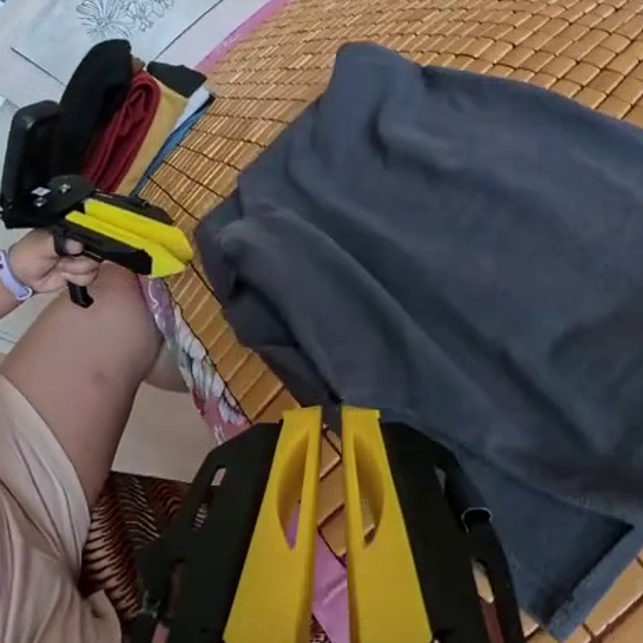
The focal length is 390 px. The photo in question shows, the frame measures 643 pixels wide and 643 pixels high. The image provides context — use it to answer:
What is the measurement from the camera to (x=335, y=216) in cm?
31.7

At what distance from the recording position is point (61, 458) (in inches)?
14.18

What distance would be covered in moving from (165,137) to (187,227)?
0.954 ft

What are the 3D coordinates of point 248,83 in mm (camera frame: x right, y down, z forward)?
(-127, -428, 637)

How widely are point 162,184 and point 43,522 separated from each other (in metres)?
0.524

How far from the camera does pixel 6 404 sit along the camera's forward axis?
35.7 centimetres

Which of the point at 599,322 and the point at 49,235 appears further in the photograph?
the point at 49,235

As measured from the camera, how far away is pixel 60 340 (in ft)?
1.415

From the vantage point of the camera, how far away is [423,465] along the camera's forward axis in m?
0.087

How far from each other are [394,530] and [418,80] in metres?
0.407

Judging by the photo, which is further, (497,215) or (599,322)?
(497,215)

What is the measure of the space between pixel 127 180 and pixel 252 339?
20.49 inches

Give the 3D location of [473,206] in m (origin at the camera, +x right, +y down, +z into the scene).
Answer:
(0.102, -0.081, 0.253)

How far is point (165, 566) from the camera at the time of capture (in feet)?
0.203

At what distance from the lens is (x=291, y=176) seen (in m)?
0.379

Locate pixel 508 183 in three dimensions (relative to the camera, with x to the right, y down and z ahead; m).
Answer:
(0.126, -0.100, 0.249)

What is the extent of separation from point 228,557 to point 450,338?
0.184 metres

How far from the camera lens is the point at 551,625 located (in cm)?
12.1

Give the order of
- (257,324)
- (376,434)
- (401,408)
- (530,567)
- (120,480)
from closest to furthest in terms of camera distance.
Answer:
1. (376,434)
2. (530,567)
3. (401,408)
4. (257,324)
5. (120,480)

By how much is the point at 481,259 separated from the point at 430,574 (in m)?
0.208

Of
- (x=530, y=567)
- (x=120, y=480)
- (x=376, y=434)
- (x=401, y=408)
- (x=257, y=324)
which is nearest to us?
(x=376, y=434)

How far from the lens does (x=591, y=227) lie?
0.672 ft
